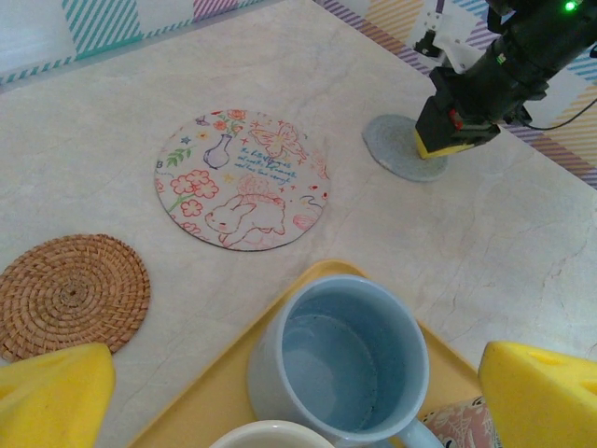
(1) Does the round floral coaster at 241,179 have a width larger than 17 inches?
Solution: no
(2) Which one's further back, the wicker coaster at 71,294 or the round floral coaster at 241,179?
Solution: the round floral coaster
